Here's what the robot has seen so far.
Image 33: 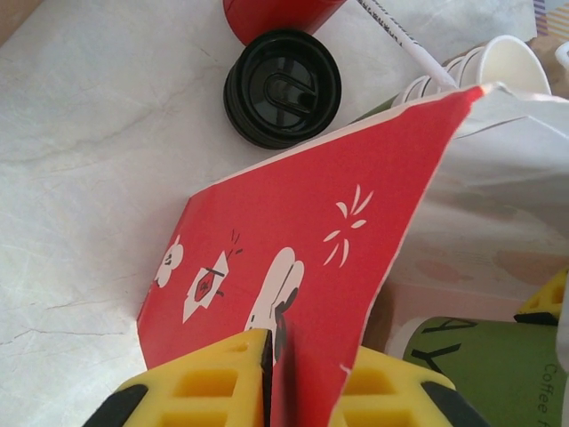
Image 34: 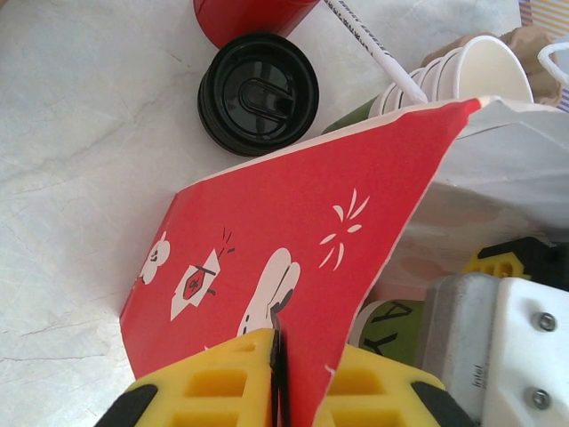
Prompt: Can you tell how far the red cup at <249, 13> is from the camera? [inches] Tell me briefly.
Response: 10.4 inches or so.

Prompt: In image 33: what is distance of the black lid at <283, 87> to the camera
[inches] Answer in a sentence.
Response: I'd say 11.7 inches.

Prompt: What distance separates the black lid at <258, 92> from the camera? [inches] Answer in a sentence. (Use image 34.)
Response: It's about 11.3 inches away.

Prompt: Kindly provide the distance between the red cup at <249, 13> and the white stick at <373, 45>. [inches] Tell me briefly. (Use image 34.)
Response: About 5.3 inches.

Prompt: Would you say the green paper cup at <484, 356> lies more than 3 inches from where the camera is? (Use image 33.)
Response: Yes.

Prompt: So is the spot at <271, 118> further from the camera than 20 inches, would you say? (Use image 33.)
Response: No.

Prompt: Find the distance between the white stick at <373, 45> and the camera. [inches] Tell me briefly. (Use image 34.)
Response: Roughly 6.8 inches from the viewpoint.

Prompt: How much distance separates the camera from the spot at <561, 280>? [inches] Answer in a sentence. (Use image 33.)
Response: Its depth is about 6.7 inches.

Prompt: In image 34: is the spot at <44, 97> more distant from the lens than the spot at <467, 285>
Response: Yes.

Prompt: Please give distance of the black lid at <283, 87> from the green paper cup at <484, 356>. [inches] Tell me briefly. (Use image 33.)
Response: Somewhere around 9.4 inches.

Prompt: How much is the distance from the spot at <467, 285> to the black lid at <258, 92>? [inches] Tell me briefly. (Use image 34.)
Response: 9.1 inches

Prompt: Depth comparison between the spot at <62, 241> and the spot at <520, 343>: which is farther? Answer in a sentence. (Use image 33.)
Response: The spot at <62, 241> is more distant.

